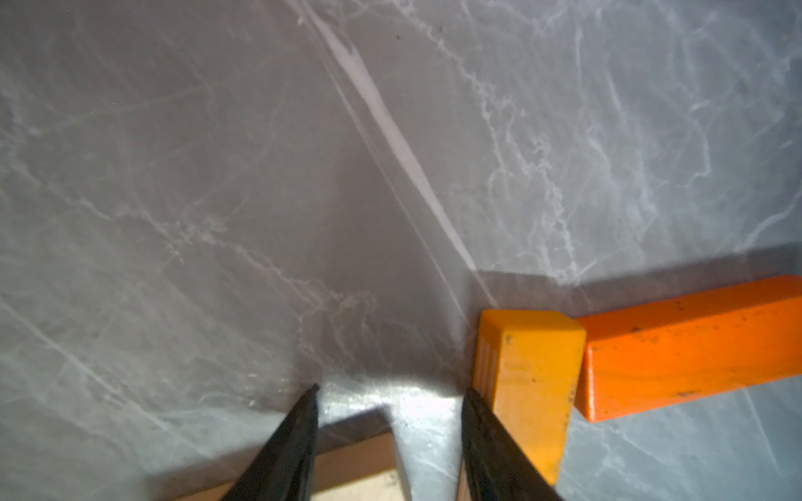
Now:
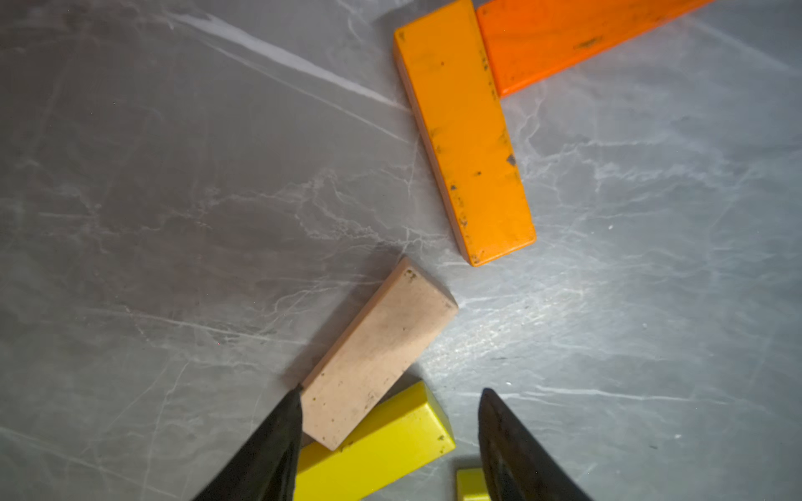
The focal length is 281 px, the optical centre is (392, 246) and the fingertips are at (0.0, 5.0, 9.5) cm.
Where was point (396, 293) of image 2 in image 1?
[363, 489]
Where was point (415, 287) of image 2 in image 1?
[387, 495]
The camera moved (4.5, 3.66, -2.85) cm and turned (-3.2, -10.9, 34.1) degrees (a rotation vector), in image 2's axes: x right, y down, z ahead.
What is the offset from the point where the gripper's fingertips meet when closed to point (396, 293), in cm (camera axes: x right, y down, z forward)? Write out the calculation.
Match in image 1: (363, 489)
Lens distortion: small
With the camera's turn undone = (363, 489) rotated by (3.2, 10.9, -34.1) degrees = (551, 433)
Parallax in x = 551 − 396 = 155 px
Pixels from centre = 551 − 392 = 159 px
Depth = (focal length × move right − pixels from centre × move ahead) ÷ parallax = (281 × 4.5 − 159 × (-2.85)) ÷ 155 = (1264.5 − (-453.15)) ÷ 155 = 1717.65 ÷ 155 = 11.1 cm
Right of the camera = (x − centre x) × depth ÷ focal length = (396 − 392) × 11.1 ÷ 281 = 0.2 cm
Down from the camera = (y − centre y) × depth ÷ focal length = (293 − 246) × 11.1 ÷ 281 = 1.9 cm
Offset = (right, down, depth) − fingertips = (0.2, 1.9, 11.1) − (0.0, 5.0, 9.5) = (0.2, -3.1, 1.6) cm
If I closed now, would that point be between the fingertips? no
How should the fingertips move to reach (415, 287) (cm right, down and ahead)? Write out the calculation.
Match in image 1: (387, 495)
Lens distortion: small
With the camera's turn undone = (387, 495) rotated by (3.2, 10.9, -34.1) degrees = (577, 428)
Parallax in x = 577 − 415 = 162 px
Pixels from centre = 577 − 392 = 185 px
Depth = (focal length × move right − pixels from centre × move ahead) ÷ parallax = (281 × 4.5 − 185 × (-2.85)) ÷ 162 = (1264.5 − (-527.25)) ÷ 162 = 1791.75 ÷ 162 = 11.1 cm
Right of the camera = (x − centre x) × depth ÷ focal length = (415 − 392) × 11.1 ÷ 281 = 0.9 cm
Down from the camera = (y − centre y) × depth ÷ focal length = (287 − 246) × 11.1 ÷ 281 = 1.6 cm
Offset = (right, down, depth) − fingertips = (0.9, 1.6, 11.1) − (0.0, 5.0, 9.5) = (0.9, -3.4, 1.6) cm
If I closed now, would that point be between the fingertips? no
